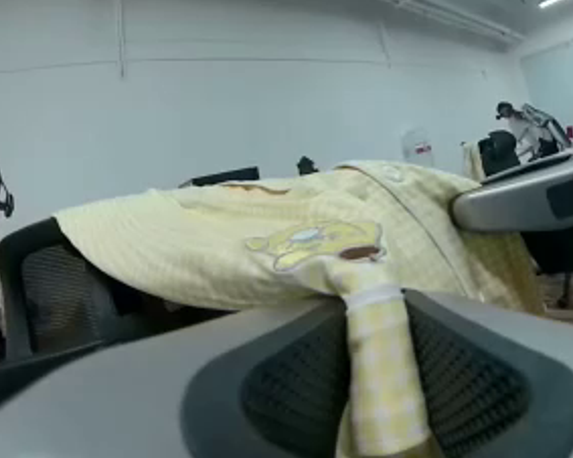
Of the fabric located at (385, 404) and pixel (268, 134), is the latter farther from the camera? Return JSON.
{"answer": true}
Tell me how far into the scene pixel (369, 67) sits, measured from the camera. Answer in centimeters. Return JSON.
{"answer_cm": 278.5}
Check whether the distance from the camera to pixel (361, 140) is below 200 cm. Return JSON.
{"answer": false}
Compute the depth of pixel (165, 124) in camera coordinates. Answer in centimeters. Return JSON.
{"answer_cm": 204.4}
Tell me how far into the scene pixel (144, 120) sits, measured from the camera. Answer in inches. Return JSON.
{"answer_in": 78.2}
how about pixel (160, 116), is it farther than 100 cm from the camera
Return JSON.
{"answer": true}
